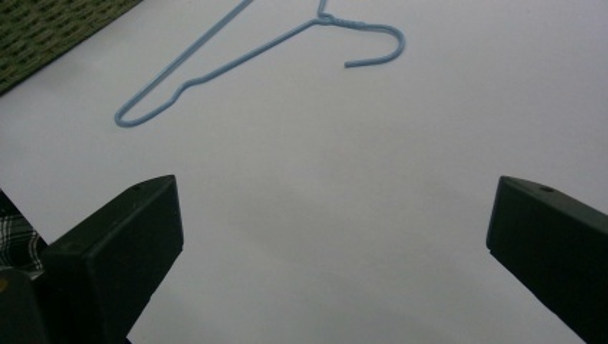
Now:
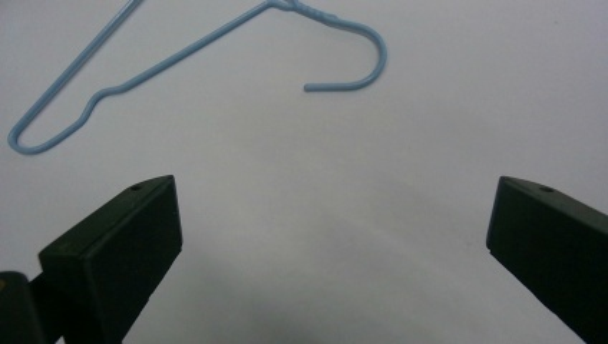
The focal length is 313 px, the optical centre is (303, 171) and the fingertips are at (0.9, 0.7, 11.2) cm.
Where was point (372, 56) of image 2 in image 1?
[393, 44]
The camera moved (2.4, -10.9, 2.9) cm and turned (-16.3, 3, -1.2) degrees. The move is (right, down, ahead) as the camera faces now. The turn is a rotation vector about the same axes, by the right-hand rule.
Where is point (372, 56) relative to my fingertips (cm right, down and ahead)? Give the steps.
Match in image 1: (393, 44)
Lens distortion: small
With the camera's turn undone = (393, 44) rotated by (16.3, -3, 1.2) degrees = (394, -71)
Shift in y = -71 − 56 = -127 px
Pixels from centre = -71 − 171 = -242 px
Depth = (focal length × move down − pixels from centre × move ahead) / shift = (313 × (-10.9) − (-242) × 2.9) / (-127) = (-3411.7 − (-701.8)) / (-127) = -2709.9 / (-127) = 21.3 cm
Right of the camera = (x − centre x) × depth / focal length = (372 − 303) × 21.3 / 313 = 4.7 cm
Down from the camera = (y − centre y) × depth / focal length = (56 − 171) × 21.3 / 313 = -7.8 cm
From the fingertips = (right, down, depth) − fingertips = (4.7, -7.8, 21.3) − (0.9, 0.7, 11.2) = (3.8, -8.5, 10.1) cm
If I closed now, would that point be between the fingertips? no
